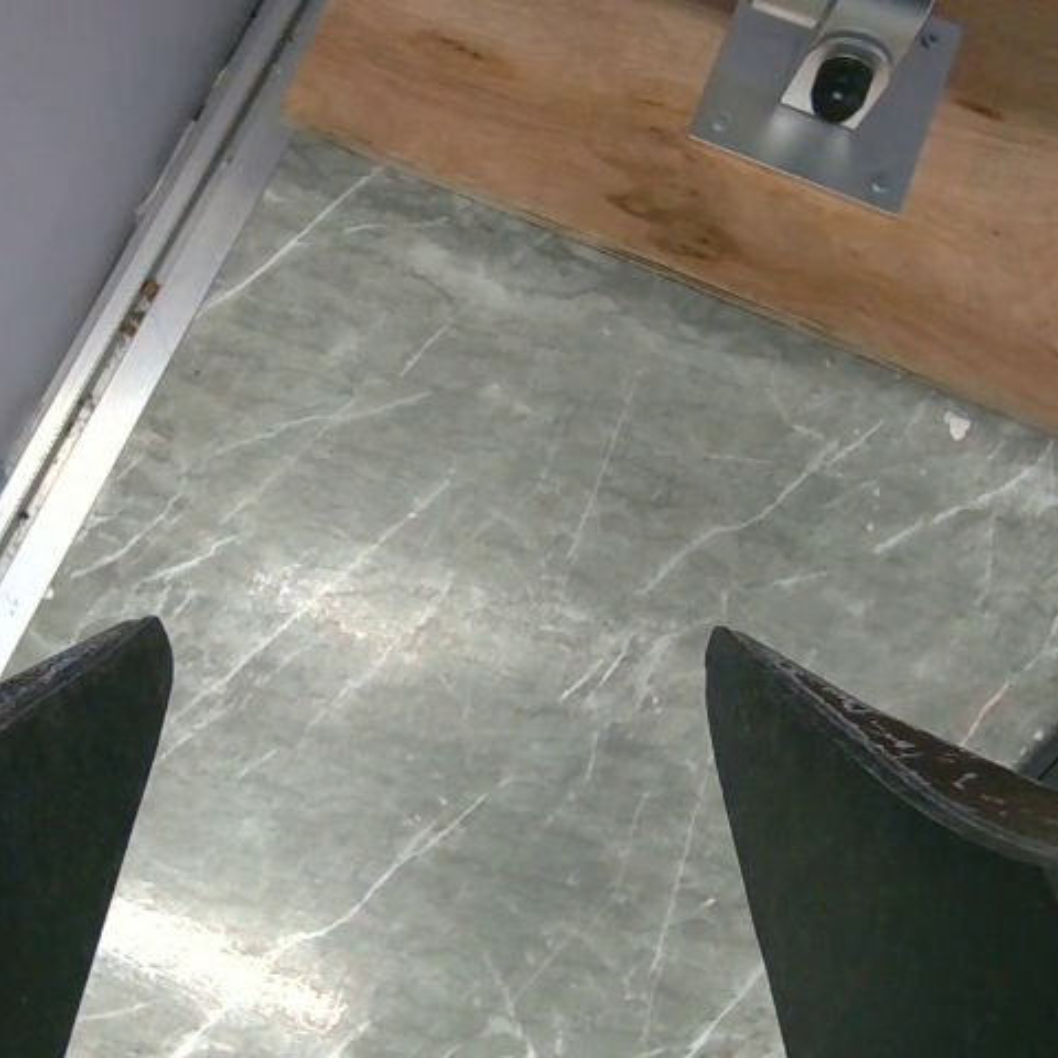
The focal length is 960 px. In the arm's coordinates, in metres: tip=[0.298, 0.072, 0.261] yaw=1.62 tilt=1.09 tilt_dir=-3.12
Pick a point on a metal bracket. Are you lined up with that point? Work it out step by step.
Metal bracket: at (827, 82)
Spot straight below the gripper: (423, 697)
Error right in the image ≈ 0.157 m
Error up in the image ≈ 0.245 m
Image right, in the arm's axes = (cos(yaw), sin(yaw)) = (cos(1.62), sin(1.62)) = (-0.049, 0.999)
Image up, in the arm's axes = (-sin(yaw), cos(yaw)) = (-0.999, -0.049)
Move = error right × image right + error up × image up = 0.157 × (-0.049, 0.999) + 0.245 × (-0.999, -0.049) = (-0.252, 0.145) m
New position = tip + move = (0.298, 0.072) + (-0.252, 0.145) = (0.046, 0.217) m
Distance to move = √((-0.252)² + 0.145²) = 0.291 m
Lined up (within 0.02 m)? 0.291 ≥ 0.02, so no
